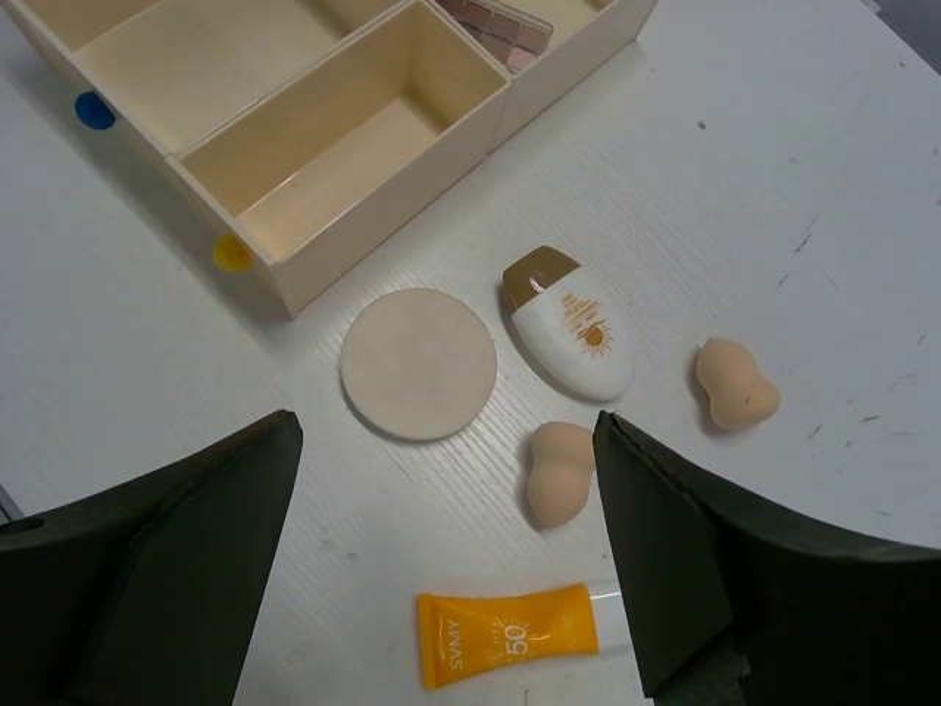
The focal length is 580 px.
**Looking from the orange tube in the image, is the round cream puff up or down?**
up

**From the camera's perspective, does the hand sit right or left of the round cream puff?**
right

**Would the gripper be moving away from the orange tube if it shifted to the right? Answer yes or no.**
no

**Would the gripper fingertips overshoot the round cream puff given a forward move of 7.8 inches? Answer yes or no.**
yes

